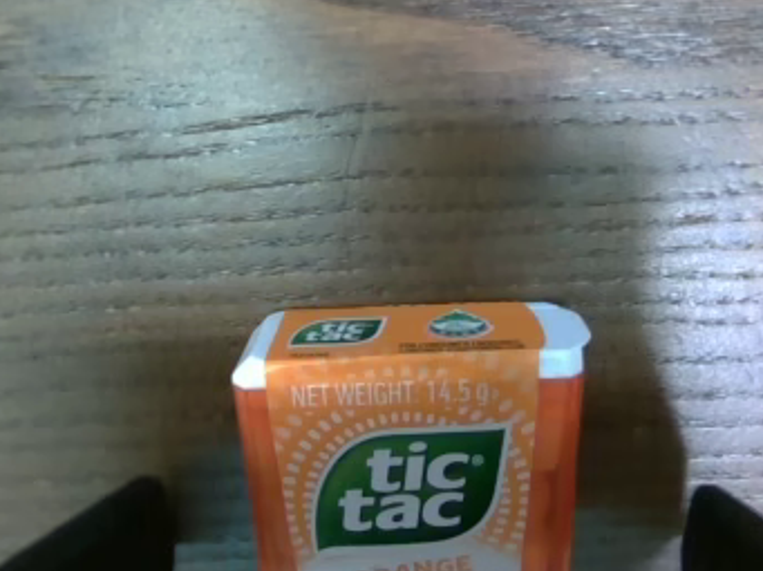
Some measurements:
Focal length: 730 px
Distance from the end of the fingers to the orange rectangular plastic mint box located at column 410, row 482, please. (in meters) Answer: 0.020 m
